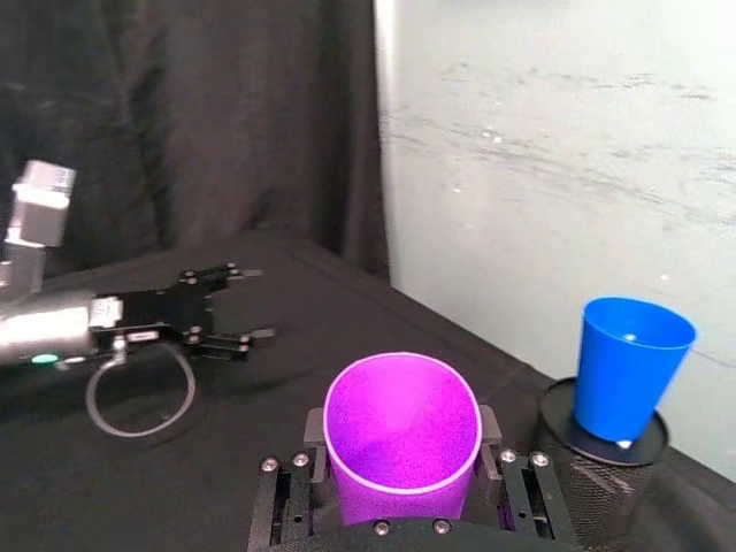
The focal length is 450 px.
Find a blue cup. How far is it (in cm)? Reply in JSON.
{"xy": [635, 345], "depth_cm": 25.7}
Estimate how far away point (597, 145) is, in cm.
65.3
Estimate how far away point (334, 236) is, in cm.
100.6
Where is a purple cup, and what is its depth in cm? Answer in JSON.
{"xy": [403, 414], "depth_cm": 17.0}
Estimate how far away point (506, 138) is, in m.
0.775
